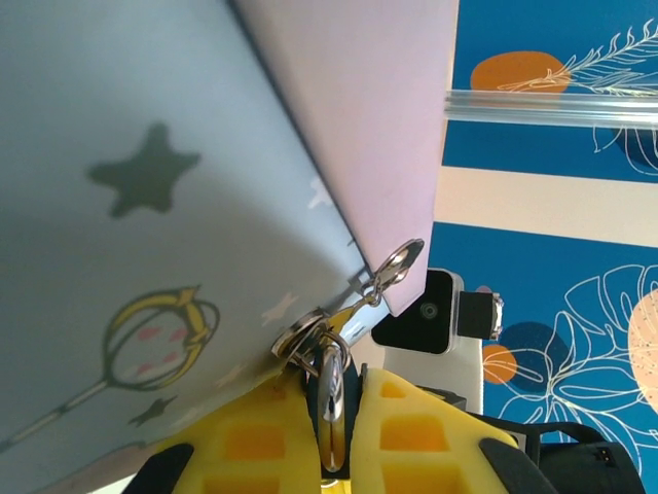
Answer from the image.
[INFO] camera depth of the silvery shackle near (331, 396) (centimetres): 7
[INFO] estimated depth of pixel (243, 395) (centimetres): 8
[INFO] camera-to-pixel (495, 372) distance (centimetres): 65
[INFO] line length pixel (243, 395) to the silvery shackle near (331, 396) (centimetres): 2
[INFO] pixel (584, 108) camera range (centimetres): 71
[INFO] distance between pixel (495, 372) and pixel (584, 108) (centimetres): 49
